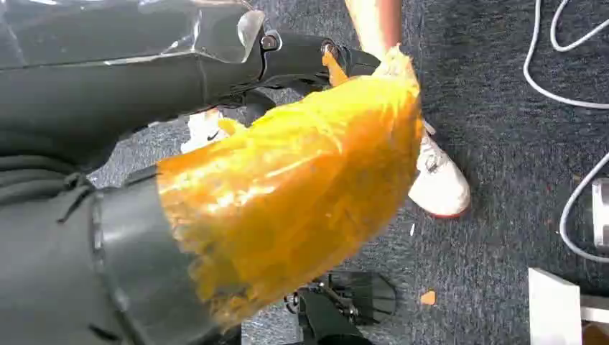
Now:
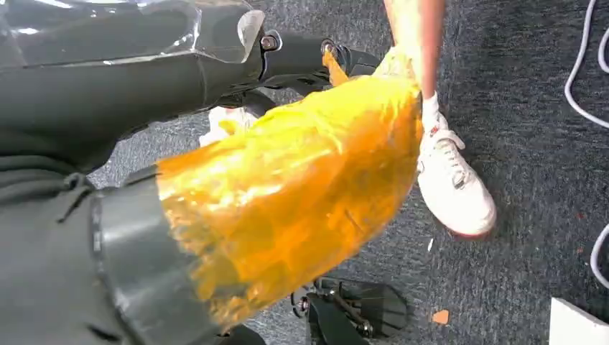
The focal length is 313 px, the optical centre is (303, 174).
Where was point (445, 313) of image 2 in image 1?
[432, 293]
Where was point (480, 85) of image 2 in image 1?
[446, 72]
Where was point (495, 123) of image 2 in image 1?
[463, 107]
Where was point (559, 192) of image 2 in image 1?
[527, 168]
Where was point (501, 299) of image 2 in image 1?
[483, 274]
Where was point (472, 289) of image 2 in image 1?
[455, 268]
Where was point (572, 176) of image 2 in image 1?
[537, 151]
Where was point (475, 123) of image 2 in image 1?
[445, 109]
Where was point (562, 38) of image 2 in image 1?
[517, 22]
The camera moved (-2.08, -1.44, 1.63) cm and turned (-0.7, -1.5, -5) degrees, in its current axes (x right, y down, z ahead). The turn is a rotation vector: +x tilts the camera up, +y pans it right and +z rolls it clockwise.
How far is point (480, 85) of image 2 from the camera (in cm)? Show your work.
In image 1: (446, 72)
Lens distortion: small
Without the rotation = (446, 72) rotated by (0.7, 1.5, 5) degrees = (465, 80)
Shift in x = 465 - 480 = -15 px
Pixels from centre = 465 - 303 = 162 px
Depth = (focal length × move right - pixels from centre × move ahead) / shift = (313 × (-2.08) - 162 × 1.63) / (-15) = (-651.04 - 264.06) / (-15) = -915.1 / (-15) = 61.0 cm
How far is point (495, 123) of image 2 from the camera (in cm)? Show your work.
In image 1: (463, 107)
Lens distortion: small
Without the rotation = (463, 107) rotated by (0.7, 1.5, 5) degrees = (479, 117)
Shift in x = 479 - 495 = -16 px
Pixels from centre = 479 - 303 = 176 px
Depth = (focal length × move right - pixels from centre × move ahead) / shift = (313 × (-2.08) - 176 × 1.63) / (-16) = (-651.04 - 286.88) / (-16) = -937.92 / (-16) = 58.6 cm
